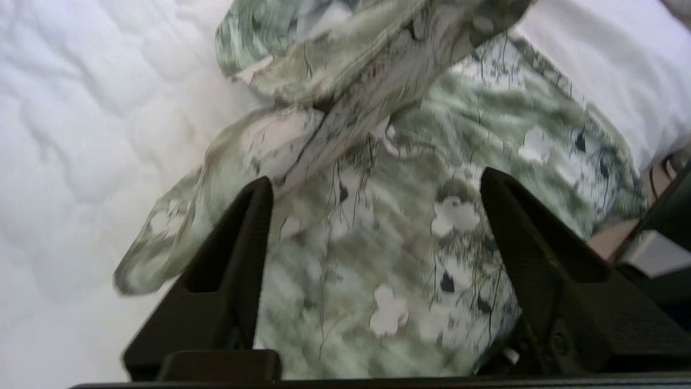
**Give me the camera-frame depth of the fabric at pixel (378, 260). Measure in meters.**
0.367 meters, roughly.

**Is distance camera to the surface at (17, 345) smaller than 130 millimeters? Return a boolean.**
false

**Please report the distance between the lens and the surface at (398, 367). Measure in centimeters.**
It's roughly 35.4 centimeters from the lens.

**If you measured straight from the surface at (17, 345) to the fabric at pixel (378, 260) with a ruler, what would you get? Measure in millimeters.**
It comes to 341 millimeters.

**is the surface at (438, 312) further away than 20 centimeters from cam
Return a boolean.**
true

